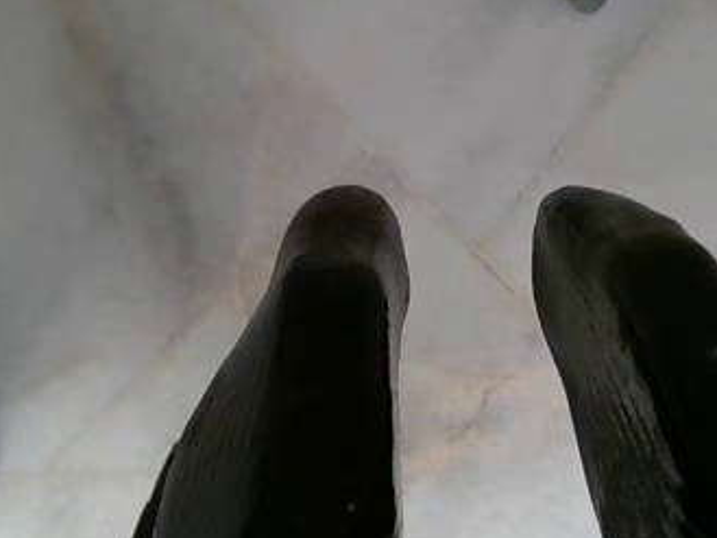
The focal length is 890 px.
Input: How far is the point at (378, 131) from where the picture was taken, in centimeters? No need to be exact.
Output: 67cm
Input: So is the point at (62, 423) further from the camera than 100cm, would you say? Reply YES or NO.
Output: NO
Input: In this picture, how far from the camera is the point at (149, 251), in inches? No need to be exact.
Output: 26in
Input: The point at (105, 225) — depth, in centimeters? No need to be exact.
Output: 67cm
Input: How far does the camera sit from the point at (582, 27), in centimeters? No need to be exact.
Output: 67cm
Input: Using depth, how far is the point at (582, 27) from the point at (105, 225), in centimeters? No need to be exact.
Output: 40cm
